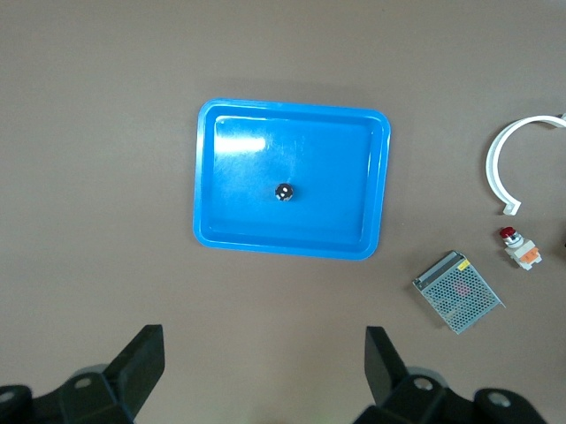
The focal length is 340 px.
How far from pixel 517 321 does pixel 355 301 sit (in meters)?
0.316

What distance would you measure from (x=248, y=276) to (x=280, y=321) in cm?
11.2

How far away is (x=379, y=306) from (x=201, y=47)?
22.93 inches

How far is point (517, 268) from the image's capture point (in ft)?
2.102

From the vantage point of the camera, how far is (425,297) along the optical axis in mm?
617

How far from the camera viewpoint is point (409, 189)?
628 millimetres

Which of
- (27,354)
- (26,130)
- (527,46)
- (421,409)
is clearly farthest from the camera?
(27,354)

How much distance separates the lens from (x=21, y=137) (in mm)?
635

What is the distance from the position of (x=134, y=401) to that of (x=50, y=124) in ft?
2.222

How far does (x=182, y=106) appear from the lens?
620mm

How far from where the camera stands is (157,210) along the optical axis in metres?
0.647

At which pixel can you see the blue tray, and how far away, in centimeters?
(292, 109), 58.7 centimeters

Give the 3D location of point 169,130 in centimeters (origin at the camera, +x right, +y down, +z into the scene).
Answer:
(-21.3, -15.7, 62.7)

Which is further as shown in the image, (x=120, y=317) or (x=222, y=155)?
(x=120, y=317)

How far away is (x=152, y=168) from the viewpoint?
0.637m

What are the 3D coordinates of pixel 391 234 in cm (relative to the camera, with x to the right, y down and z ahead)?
(19.7, 3.5, 64.0)

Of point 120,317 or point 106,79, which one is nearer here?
point 106,79

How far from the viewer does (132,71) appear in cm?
61.4
